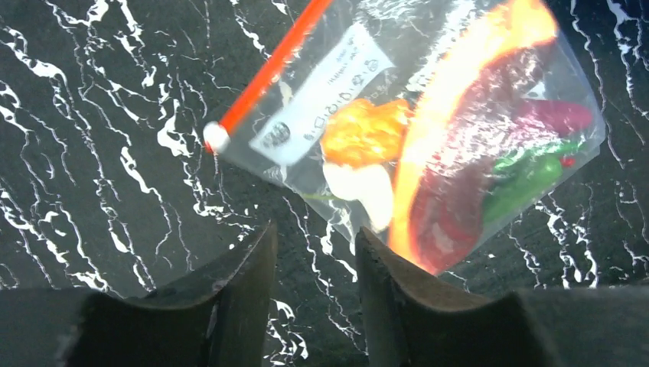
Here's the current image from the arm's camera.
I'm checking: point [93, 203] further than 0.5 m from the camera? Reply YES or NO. NO
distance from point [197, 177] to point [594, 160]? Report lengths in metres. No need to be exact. 0.41 m
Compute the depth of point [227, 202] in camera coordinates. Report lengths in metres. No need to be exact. 0.35 m
